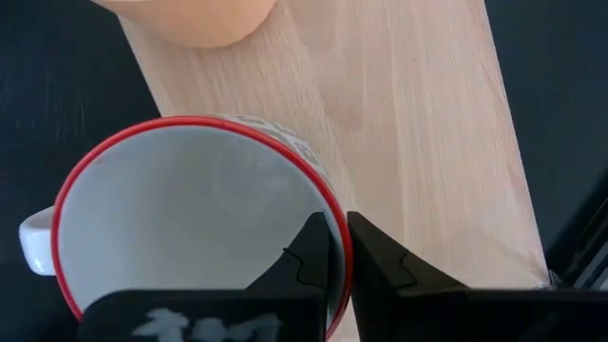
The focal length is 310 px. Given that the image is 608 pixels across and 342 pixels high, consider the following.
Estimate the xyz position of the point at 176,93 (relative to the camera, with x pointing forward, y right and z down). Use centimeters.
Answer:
(17.3, -7.3, -4.4)

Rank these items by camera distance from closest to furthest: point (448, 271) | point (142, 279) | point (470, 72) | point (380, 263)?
point (380, 263) < point (142, 279) < point (470, 72) < point (448, 271)

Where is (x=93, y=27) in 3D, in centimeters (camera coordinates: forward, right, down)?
(18.4, -12.9, -8.8)

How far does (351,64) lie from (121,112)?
146mm

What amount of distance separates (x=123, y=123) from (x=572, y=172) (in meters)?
0.306

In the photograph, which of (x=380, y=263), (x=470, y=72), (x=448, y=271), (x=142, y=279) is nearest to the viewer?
(x=380, y=263)

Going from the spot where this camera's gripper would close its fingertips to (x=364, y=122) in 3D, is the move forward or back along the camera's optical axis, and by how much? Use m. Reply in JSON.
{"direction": "forward", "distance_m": 0.066}

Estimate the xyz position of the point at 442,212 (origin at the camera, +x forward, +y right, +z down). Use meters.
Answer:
(0.185, 0.083, 0.024)

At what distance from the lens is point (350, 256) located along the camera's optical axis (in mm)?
84

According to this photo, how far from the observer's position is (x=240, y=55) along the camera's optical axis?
0.557 feet

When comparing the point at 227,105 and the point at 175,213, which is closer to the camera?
the point at 175,213

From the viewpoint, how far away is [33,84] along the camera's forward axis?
0.195 metres

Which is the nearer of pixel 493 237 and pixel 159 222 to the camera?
pixel 159 222

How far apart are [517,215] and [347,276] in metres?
0.158

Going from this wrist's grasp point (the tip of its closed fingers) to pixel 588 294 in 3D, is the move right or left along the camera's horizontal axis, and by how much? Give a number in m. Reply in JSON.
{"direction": "right", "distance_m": 0.022}

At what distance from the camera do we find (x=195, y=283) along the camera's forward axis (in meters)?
0.118

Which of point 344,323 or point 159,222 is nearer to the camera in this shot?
point 159,222

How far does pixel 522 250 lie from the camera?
19.2cm

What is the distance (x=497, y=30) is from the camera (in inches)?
7.40

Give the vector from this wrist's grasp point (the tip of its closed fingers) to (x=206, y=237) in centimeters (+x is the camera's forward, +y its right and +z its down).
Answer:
(1.5, -5.1, 0.8)

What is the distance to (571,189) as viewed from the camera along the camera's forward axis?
0.709ft

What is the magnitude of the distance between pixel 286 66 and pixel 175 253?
0.112 metres

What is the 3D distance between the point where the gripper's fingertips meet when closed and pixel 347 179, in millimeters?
75

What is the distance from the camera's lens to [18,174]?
0.205m

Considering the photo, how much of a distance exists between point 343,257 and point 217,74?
5.18 inches

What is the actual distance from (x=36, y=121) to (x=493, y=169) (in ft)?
0.954

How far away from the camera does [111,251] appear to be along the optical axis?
4.03 inches
